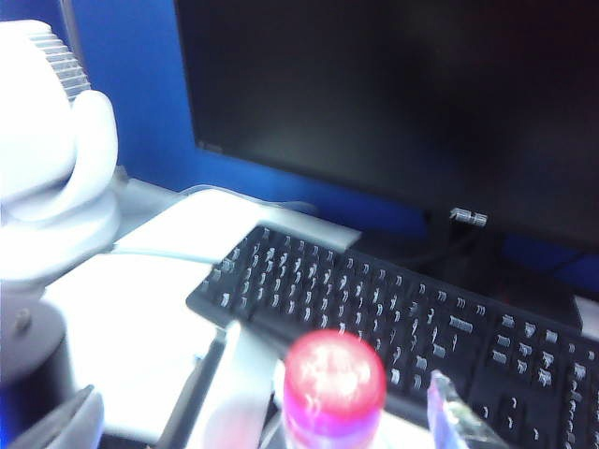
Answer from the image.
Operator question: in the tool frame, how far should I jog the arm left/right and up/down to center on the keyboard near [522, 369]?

7.8 in to the right and 8.9 in down

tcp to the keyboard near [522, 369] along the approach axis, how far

7.7 in

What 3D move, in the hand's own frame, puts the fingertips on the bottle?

0.6 in to the right, 1.2 in down and 0.8 in forward

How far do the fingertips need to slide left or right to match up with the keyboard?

7.8 in to the right

